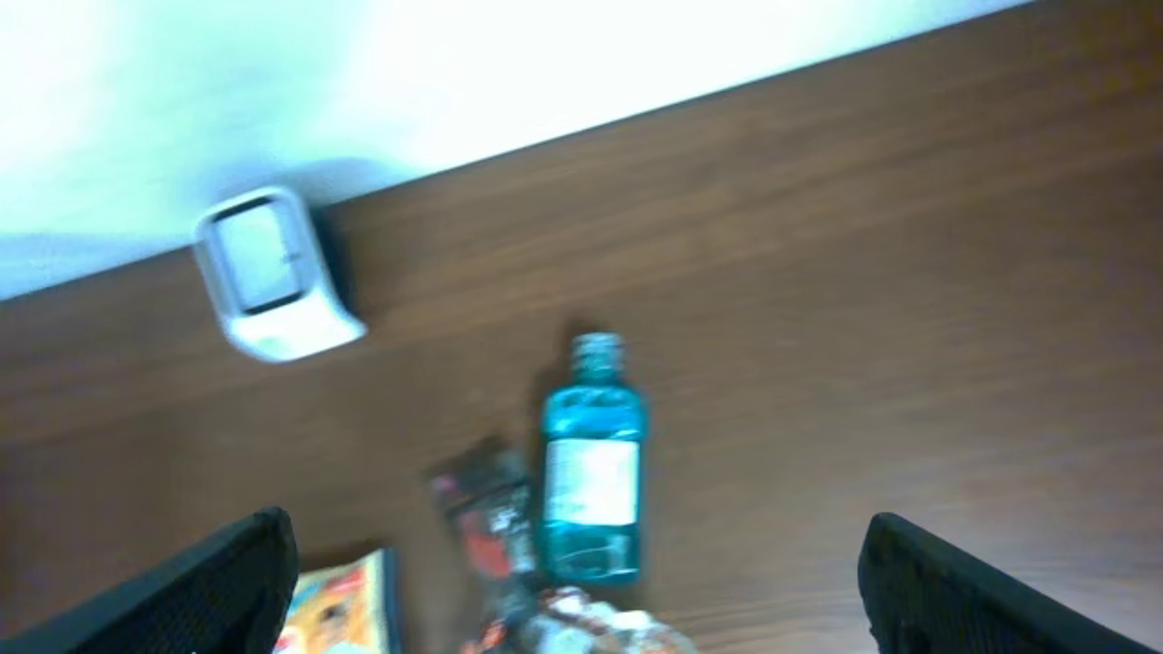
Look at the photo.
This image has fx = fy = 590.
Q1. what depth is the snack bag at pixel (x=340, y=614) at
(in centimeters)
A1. 42.9

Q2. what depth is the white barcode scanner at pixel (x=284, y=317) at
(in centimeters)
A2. 46.3

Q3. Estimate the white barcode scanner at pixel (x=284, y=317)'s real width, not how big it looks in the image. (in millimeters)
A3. 98

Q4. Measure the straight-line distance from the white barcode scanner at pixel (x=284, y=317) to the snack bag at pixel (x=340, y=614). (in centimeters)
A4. 22.9

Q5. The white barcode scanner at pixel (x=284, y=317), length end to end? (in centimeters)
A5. 13.9

